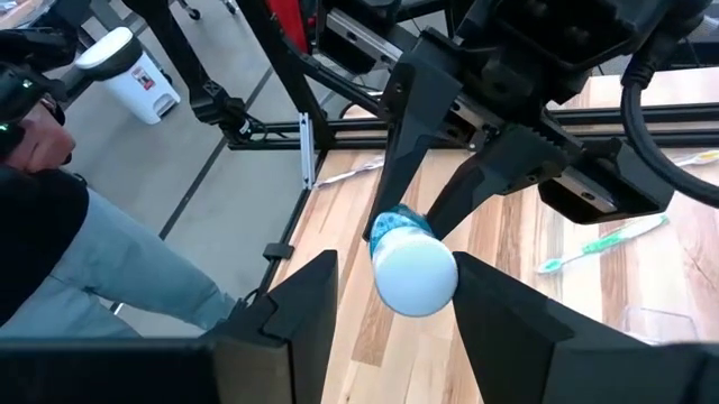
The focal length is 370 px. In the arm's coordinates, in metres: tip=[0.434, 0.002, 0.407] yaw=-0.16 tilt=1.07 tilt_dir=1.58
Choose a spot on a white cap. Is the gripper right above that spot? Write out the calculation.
White cap: at (415, 273)
Where the gripper would land: (394, 265)
Offset right in the image: about 0.008 m
Offset up in the image: about -0.009 m
Image right, in the arm's axes = (cos(yaw), sin(yaw)) = (cos(-0.16), sin(-0.16)) = (0.987, -0.159)
Image up, in the arm's axes = (-sin(yaw), cos(yaw)) = (0.159, 0.987)
Move = offset right * image right + offset up * image up = 0.008 * (0.987, -0.159) + (-0.009) * (0.159, 0.987) = (0.006, -0.010) m
Target = tip + move = (0.434, 0.002) + (0.006, -0.010) = (0.440, -0.008) m
Length of the move = sqrt(0.006^2 + (-0.010)^2) = 0.012 m
Lined up (within 0.02 m)? 0.012 < 0.02, so yes
